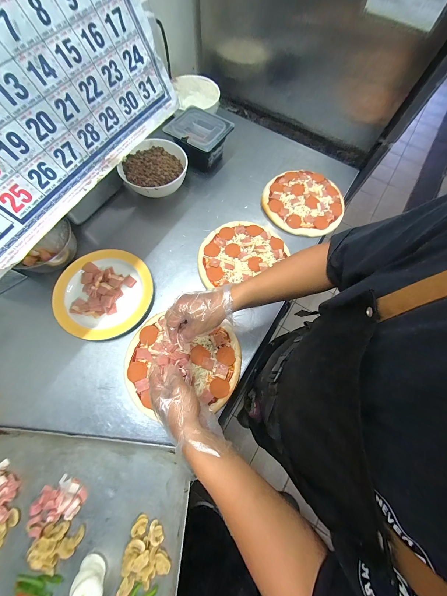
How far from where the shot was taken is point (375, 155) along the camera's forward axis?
0.794m

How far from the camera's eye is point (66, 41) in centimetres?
30.3

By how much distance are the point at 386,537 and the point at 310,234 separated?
648 millimetres

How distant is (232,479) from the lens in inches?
10.91

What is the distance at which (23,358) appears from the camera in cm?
55.8

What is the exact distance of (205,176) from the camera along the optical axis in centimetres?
75.5

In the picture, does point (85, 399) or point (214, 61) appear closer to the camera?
point (85, 399)

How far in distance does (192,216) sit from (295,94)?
0.651 meters

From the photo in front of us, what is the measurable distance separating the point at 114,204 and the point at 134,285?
0.295m

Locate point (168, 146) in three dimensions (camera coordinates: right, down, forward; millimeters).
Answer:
(-171, -473, 677)

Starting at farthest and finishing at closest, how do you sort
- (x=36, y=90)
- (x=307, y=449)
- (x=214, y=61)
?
1. (x=214, y=61)
2. (x=36, y=90)
3. (x=307, y=449)

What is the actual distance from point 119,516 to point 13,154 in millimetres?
644

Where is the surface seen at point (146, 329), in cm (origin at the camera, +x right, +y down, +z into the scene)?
(-18.6, 7.7, 52.5)

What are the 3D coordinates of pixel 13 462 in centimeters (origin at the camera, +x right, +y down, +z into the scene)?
(-42.8, 33.6, 44.2)

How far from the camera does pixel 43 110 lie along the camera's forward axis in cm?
30.3

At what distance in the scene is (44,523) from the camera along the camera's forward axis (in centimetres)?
41.2

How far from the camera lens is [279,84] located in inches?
32.16

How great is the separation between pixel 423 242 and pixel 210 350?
419 mm

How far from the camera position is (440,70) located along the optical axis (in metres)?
0.641

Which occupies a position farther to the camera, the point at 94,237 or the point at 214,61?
the point at 214,61

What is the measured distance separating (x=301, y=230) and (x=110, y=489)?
790 mm

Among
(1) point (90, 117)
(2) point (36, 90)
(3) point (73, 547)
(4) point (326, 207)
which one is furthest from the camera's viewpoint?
(4) point (326, 207)

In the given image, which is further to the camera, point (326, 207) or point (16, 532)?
point (326, 207)
